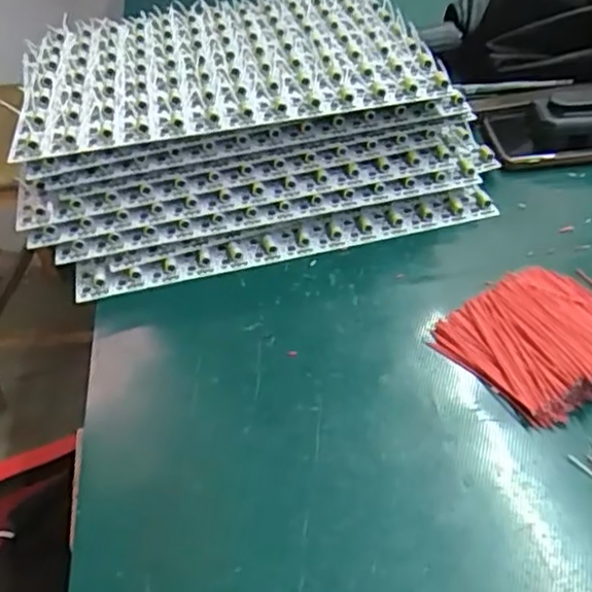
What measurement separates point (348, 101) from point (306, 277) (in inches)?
4.78

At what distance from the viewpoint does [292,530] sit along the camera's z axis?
301mm

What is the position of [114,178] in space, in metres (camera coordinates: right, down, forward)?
(-0.117, -0.076, 0.450)

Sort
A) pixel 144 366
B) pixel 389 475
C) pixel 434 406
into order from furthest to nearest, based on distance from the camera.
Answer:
pixel 144 366, pixel 434 406, pixel 389 475

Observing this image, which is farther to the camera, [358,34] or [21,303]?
[21,303]

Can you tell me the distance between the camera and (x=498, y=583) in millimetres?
272

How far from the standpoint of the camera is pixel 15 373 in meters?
1.36

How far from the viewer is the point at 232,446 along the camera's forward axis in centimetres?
34.1

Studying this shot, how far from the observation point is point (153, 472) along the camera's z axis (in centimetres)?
33.5

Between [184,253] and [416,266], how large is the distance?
153mm

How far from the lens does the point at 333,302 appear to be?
421 mm

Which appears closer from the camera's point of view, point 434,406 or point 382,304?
point 434,406

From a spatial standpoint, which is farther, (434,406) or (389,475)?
(434,406)

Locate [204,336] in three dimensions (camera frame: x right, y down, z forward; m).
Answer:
(-0.054, 0.024, 0.405)

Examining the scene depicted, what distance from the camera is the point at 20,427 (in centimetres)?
135.6

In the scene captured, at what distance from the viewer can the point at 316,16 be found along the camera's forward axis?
580mm

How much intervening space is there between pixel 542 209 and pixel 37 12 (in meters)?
1.06

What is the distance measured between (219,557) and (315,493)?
51mm

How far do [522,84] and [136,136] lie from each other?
336 mm

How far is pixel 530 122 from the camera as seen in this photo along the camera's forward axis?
523 mm

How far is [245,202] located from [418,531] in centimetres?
25.1

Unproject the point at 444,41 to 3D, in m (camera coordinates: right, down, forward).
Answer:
(0.144, -0.246, 0.650)

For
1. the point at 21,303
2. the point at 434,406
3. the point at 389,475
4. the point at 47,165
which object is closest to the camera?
the point at 389,475
